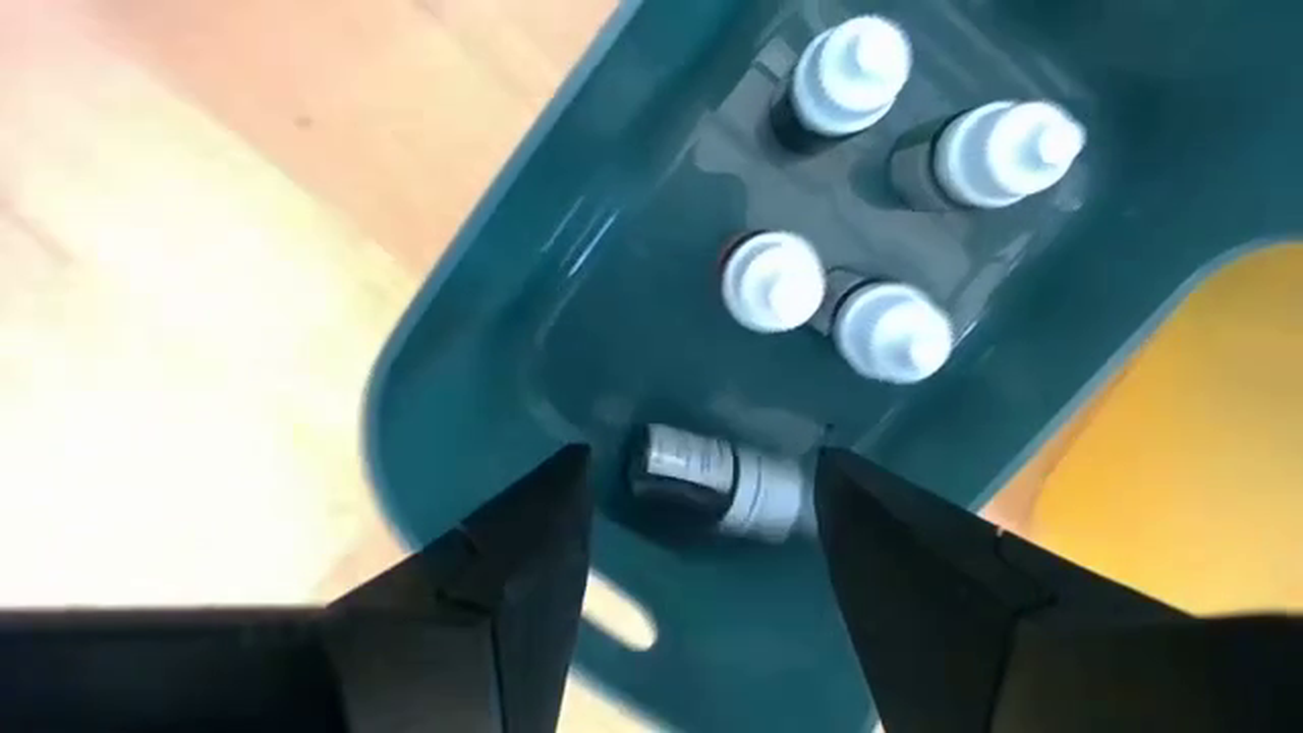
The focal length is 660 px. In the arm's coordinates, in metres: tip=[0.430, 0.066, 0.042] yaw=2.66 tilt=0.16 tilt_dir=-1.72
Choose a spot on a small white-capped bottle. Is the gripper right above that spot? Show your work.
Small white-capped bottle: at (717, 489)
Where the gripper would land: (703, 397)
Error right in the picture ≈ 0.003 m
Error up in the picture ≈ -0.017 m
Picture right, in the arm's axes = (cos(yaw), sin(yaw)) = (cos(2.66), sin(2.66)) = (-0.886, 0.463)
Picture up, in the arm's axes = (-sin(yaw), cos(yaw)) = (-0.463, -0.886)
Move = error right × picture right + error up × picture up = 0.003 × (-0.886, 0.463) + (-0.017) × (-0.463, -0.886) = (0.005, 0.016) m
Target = tip + move = (0.430, 0.066) + (0.005, 0.016) = (0.435, 0.082) m
Distance to move = √(0.005² + 0.016²) = 0.017 m
Lined up (within 0.02 m)? 0.017 < 0.02, so yes
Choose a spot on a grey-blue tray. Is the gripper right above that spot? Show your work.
Grey-blue tray: at (510, 347)
Where the gripper would land: (703, 397)
Error right in the picture ≈ -0.044 m
Error up in the picture ≈ 0.013 m
Picture right, in the arm's axes = (cos(yaw), sin(yaw)) = (cos(2.66), sin(2.66)) = (-0.886, 0.463)
Picture up, in the arm's axes = (-sin(yaw), cos(yaw)) = (-0.463, -0.886)
Move = error right × picture right + error up × picture up = -0.044 × (-0.886, 0.463) + 0.013 × (-0.463, -0.886) = (0.033, -0.032) m
Target = tip + move = (0.430, 0.066) + (0.033, -0.032) = (0.463, 0.034) m
Distance to move = √(0.033² + (-0.032)²) = 0.046 m
Lined up (within 0.02 m)? 0.046 ≥ 0.02, so no
